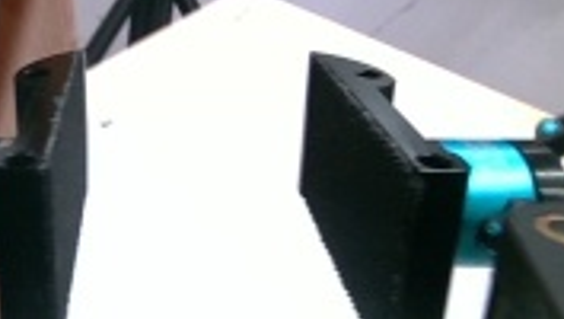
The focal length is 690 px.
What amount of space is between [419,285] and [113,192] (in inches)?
18.46

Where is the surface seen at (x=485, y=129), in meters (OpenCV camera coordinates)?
(0.193, -0.033, 0.736)

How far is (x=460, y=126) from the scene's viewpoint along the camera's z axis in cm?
73.1

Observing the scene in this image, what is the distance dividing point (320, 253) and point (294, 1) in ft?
6.153

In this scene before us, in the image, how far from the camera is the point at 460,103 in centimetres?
76.7

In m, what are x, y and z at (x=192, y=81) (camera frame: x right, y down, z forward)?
(-0.088, -0.076, 0.674)

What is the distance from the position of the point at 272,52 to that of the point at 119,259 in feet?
1.129

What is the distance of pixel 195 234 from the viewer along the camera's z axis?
1.706 ft

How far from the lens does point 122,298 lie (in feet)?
1.507

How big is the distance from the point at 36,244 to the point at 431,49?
226.5cm

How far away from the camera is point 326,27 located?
837mm

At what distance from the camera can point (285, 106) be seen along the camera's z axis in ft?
2.228

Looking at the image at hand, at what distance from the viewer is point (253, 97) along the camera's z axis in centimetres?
67.9

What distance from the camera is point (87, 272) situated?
465 mm

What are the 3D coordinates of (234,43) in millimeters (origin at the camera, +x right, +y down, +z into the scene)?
(-53, -126, 750)

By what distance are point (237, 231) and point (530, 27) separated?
7.410 ft

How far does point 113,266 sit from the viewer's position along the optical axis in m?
0.476
